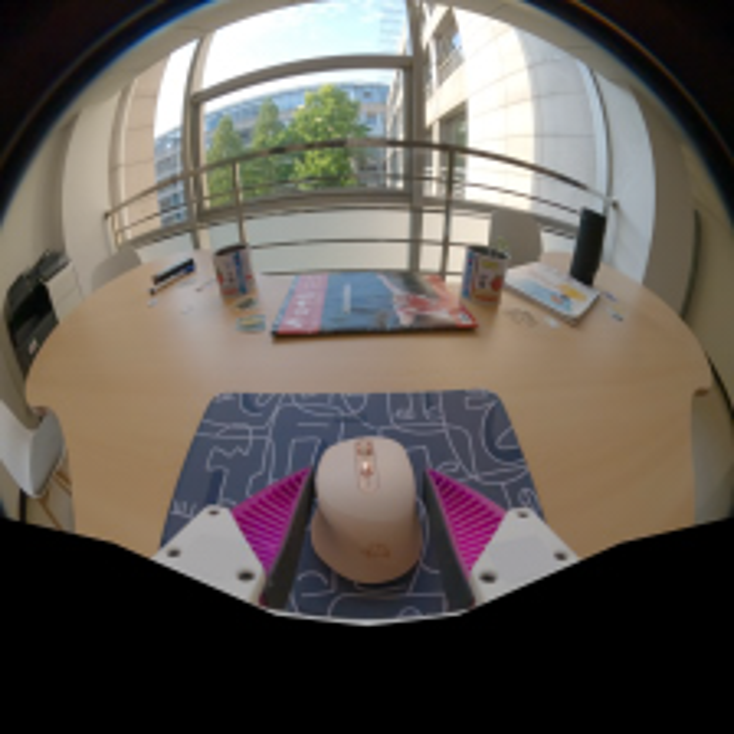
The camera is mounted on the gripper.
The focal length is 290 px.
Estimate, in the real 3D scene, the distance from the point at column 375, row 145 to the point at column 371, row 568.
179.2 centimetres
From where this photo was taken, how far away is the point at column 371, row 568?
13.4 centimetres
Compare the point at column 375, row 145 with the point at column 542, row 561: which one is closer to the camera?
the point at column 542, row 561
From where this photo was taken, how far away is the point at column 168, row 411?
26.3 centimetres
